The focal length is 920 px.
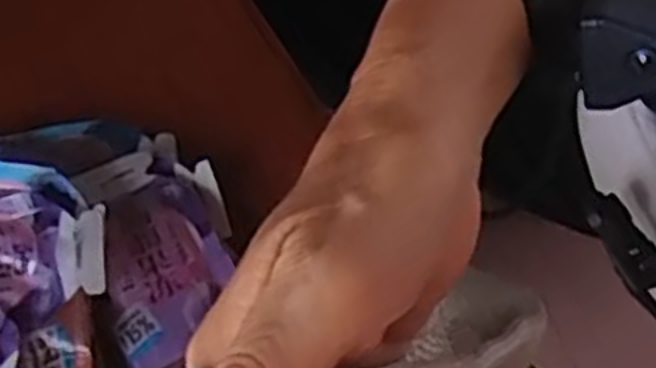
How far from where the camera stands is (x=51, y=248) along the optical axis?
314 mm

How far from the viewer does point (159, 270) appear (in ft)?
1.048

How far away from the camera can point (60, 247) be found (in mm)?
313

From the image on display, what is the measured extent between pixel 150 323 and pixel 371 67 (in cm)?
12.4

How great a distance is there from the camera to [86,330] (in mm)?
307

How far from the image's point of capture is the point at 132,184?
1.107 ft

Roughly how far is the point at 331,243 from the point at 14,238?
0.160 meters

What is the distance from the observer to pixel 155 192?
1.103 ft

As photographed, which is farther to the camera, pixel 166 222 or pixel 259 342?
pixel 166 222

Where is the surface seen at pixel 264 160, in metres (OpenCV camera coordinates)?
(-0.024, -0.009, 0.350)

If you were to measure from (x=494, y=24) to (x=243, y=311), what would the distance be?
12.2cm

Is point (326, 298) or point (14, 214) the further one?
point (14, 214)

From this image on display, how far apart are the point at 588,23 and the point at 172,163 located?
0.510ft

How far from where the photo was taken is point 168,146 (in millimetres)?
351

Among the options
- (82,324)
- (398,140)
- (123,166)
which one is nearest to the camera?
(398,140)

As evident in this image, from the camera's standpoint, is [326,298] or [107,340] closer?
[326,298]

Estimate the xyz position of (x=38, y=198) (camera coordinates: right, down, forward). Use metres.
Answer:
(-0.101, 0.005, 0.323)

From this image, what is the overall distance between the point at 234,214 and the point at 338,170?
0.422ft

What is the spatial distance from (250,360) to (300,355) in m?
0.010

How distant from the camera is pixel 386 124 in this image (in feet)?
0.746

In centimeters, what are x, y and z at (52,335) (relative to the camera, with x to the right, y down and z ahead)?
(-9.0, 4.9, 30.4)

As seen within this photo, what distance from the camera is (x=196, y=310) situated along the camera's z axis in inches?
12.24

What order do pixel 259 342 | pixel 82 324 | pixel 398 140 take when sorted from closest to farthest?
pixel 259 342
pixel 398 140
pixel 82 324
